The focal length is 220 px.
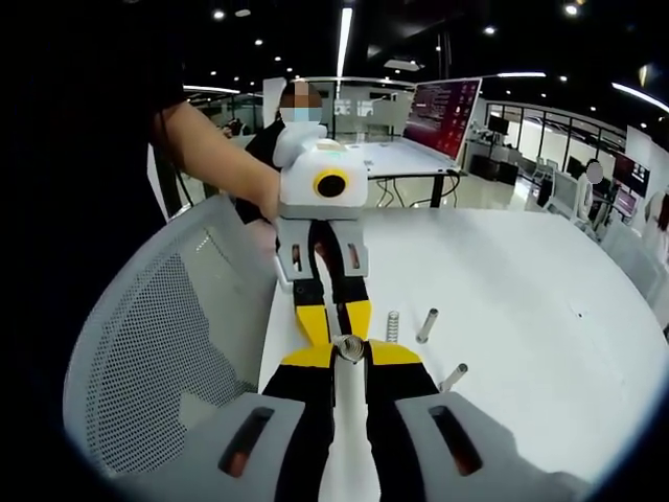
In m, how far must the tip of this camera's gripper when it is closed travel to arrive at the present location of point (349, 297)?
0.058

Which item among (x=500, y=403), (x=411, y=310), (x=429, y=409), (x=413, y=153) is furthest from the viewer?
(x=413, y=153)

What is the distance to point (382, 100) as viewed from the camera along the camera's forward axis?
4.774 meters

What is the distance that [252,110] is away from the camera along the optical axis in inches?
179.12

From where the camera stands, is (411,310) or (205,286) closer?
(205,286)

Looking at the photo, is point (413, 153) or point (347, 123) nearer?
point (413, 153)

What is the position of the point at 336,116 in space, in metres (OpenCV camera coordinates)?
(-0.201, -3.385, 5.050)

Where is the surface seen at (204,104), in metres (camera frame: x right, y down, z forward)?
(-3.731, -3.828, 4.125)

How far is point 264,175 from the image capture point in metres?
0.251

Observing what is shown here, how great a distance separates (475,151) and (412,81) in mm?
2518

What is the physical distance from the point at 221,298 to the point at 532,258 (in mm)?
657

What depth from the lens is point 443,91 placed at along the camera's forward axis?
0.466 metres

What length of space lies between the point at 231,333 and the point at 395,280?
26.9 cm

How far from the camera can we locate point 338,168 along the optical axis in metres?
0.166

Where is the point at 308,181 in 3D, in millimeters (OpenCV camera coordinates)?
(-28, -53, 171)

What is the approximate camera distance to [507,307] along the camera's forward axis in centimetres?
29.5

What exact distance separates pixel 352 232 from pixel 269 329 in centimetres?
18.5

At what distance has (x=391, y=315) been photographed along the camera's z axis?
0.968 ft

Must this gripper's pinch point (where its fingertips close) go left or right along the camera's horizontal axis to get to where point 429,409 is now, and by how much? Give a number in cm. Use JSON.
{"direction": "right", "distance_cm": 2.1}

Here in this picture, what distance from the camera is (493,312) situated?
0.961 ft

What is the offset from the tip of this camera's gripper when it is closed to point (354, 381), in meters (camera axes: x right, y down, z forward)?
(0.009, 0.092, 0.095)

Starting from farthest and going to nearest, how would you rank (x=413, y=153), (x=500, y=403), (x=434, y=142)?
(x=413, y=153) → (x=434, y=142) → (x=500, y=403)

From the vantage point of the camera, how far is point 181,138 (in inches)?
8.97

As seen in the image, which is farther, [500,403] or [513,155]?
[513,155]

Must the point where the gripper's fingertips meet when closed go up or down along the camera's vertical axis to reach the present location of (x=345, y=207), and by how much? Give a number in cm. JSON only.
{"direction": "up", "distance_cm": 9.6}

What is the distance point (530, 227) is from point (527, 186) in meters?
5.129

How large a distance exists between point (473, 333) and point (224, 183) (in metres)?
0.403
